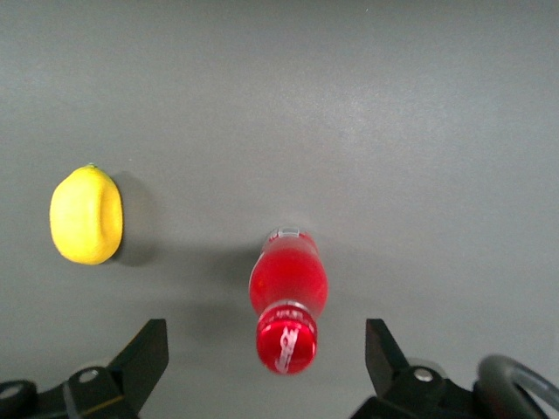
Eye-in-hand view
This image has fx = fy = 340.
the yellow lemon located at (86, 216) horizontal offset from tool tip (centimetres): 14.9 to the left
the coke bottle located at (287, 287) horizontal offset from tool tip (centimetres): 1.2 to the right
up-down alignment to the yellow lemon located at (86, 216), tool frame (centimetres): 3.3 up
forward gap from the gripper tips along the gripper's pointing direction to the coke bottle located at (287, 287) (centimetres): 1.7
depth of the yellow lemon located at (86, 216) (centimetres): 26.9
